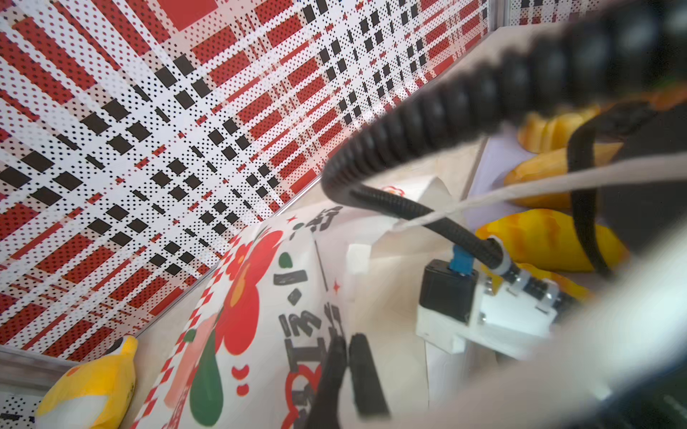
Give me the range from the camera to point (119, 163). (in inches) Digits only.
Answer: 14.2
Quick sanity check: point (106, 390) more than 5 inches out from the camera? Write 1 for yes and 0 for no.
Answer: 1
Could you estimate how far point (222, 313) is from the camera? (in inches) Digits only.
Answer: 6.3
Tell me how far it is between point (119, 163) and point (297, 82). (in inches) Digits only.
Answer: 12.5
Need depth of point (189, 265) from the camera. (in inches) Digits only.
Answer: 19.1
